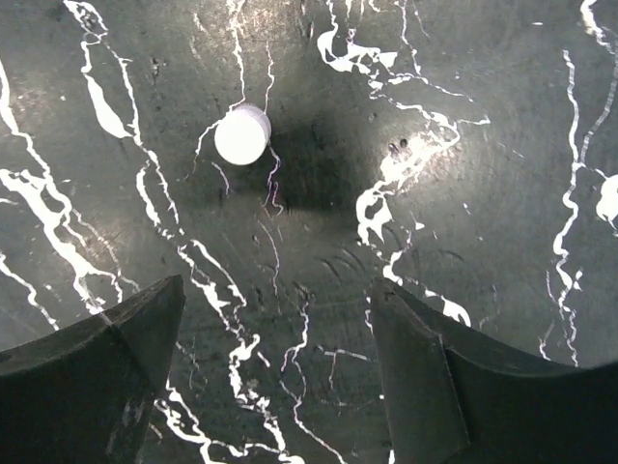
[request] Say which is more distant from the camera: point column 271, row 207 or point column 258, row 414. Answer in a sentence.
[reply] Out of point column 271, row 207 and point column 258, row 414, the one further from the camera is point column 258, row 414.
[request] I'm wondering how far point column 129, row 305 is from point column 258, row 414. Answer in a sentence.
[reply] Going straight from point column 258, row 414 to point column 129, row 305 covers 171 millimetres.
[request] Depth check: is point column 181, row 51 in front of point column 129, row 305 from the camera's point of view?
[reply] no
